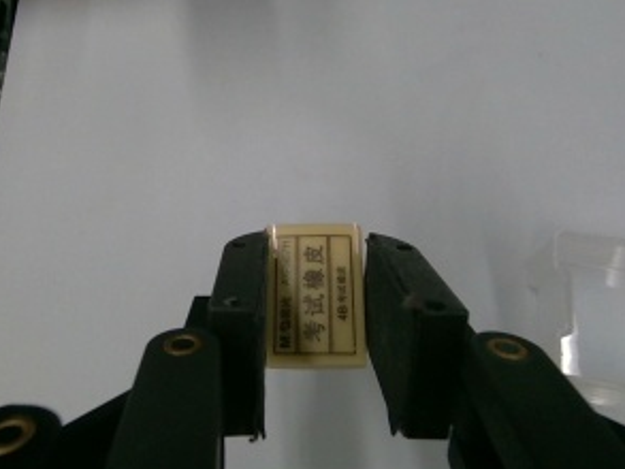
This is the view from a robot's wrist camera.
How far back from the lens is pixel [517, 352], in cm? Maybe 6.7 cm.
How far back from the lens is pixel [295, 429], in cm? Maybe 14.1 cm.
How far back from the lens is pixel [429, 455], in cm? Maybe 13.8 cm.
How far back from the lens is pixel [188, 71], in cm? Maybe 19.4 cm.
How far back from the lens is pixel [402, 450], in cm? Maybe 13.9 cm.
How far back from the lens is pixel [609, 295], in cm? Maybe 15.7 cm.
